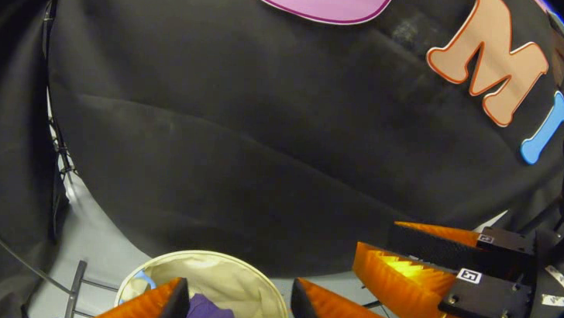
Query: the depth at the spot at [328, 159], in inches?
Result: 18.1 inches.
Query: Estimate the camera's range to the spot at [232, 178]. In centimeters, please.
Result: 45.7 centimeters or so.
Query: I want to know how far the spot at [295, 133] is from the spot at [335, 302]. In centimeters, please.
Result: I get 34.4 centimeters.
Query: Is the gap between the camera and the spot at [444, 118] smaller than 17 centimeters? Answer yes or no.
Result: No
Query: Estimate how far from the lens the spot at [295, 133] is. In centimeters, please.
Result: About 42.4 centimeters from the camera.
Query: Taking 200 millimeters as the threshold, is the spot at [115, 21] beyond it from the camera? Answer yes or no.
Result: Yes
